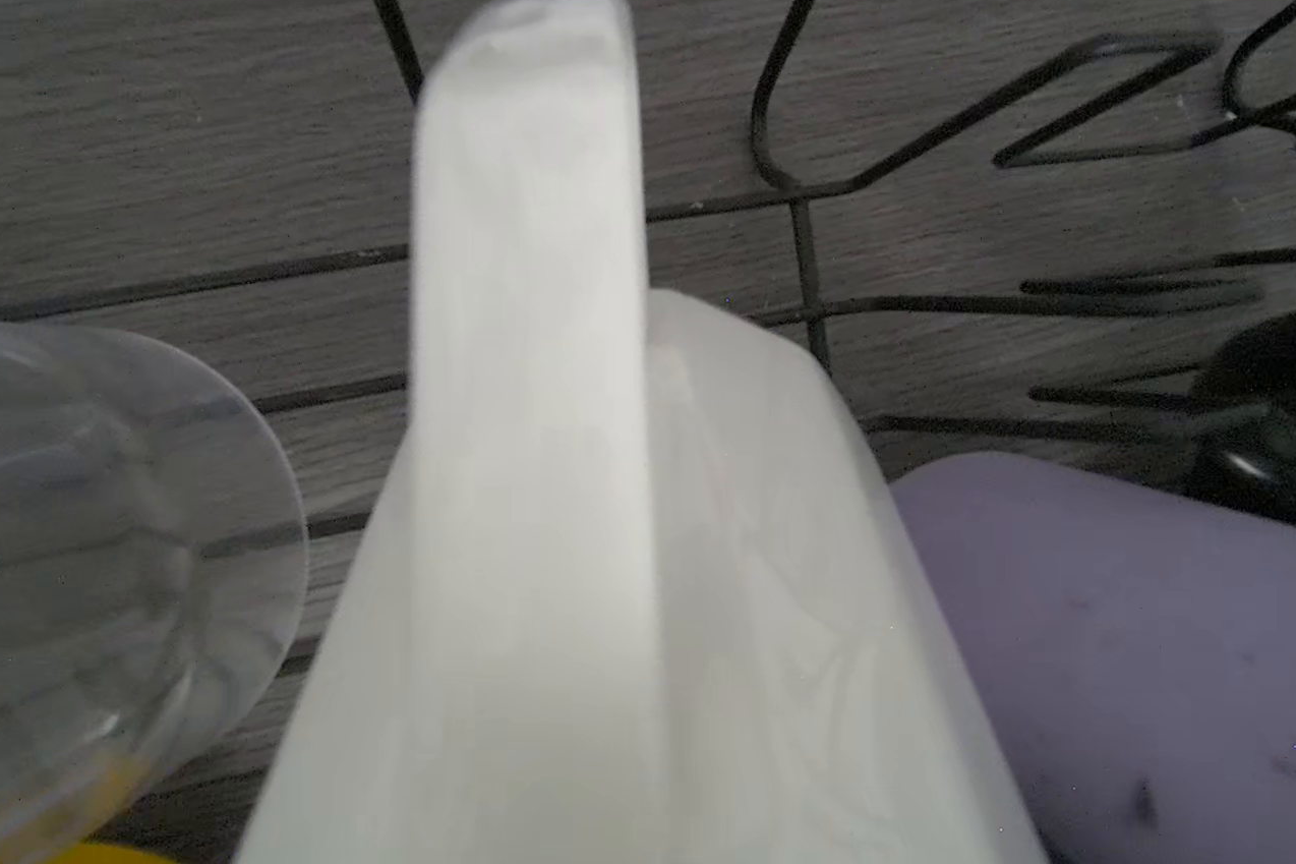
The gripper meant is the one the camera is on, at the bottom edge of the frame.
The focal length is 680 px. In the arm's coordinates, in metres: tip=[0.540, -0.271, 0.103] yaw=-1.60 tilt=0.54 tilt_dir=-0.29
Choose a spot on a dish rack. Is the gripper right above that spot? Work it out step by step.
Dish rack: at (1205, 281)
Going straight down, the gripper lands at: (580, 664)
Error right in the image: about 0.181 m
Error up in the image: about 0.093 m
Image right, in the arm's axes = (cos(yaw), sin(yaw)) = (cos(-1.60), sin(-1.60)) = (-0.029, -1.000)
Image up, in the arm's axes = (-sin(yaw), cos(yaw)) = (1.000, -0.029)
Move = error right * image right + error up * image up = 0.181 * (-0.029, -1.000) + 0.093 * (1.000, -0.029) = (0.088, -0.184) m
Goal = tip + move = (0.540, -0.271) + (0.088, -0.184) = (0.628, -0.455) m
Length of the move = sqrt(0.088^2 + (-0.184)^2) = 0.204 m
Lined up (within 0.02 m)? 0.204 >= 0.02, so no
